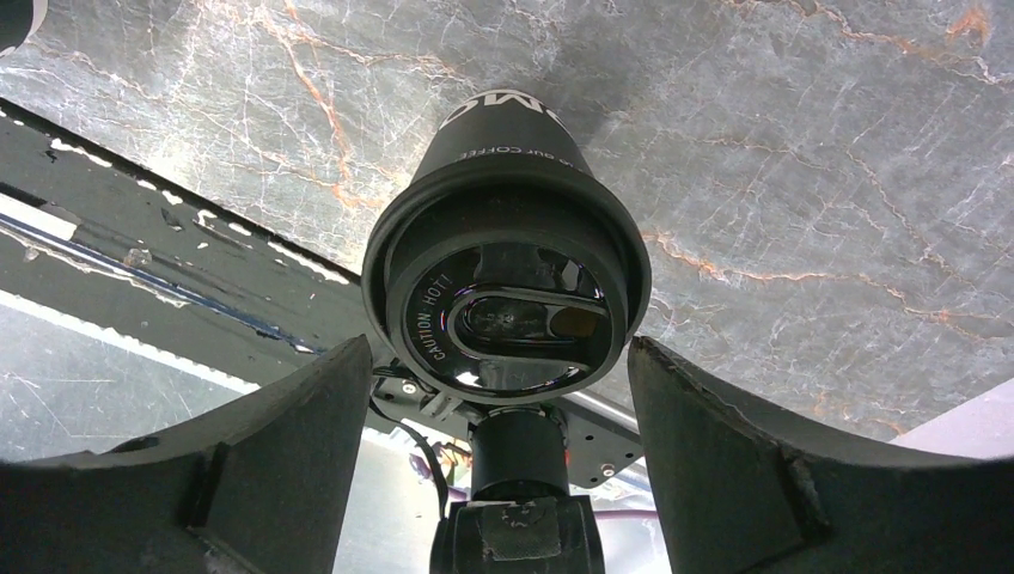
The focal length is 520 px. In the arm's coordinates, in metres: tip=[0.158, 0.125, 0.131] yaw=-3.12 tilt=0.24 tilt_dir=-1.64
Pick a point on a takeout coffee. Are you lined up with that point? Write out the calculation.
Takeout coffee: pixel (508, 299)
Going straight down, the gripper lands at: (498, 327)
Offset right in the image ≈ 0.003 m
Offset up in the image ≈ 0.011 m
Image right, in the arm's axes = (cos(yaw), sin(yaw)) = (cos(-3.12), sin(-3.12)) = (-1.000, -0.022)
Image up, in the arm's axes = (-sin(yaw), cos(yaw)) = (0.022, -1.000)
Move = offset right × image right + offset up × image up = 0.003 × (-1.000, -0.022) + 0.011 × (0.022, -1.000) = (-0.003, -0.011) m
Goal = tip + move = (0.158, 0.125) + (-0.003, -0.011) = (0.155, 0.114) m
Length of the move = √((-0.003)² + (-0.011)²) = 0.011 m
Lined up (within 0.02 m)? 0.011 < 0.02, so yes
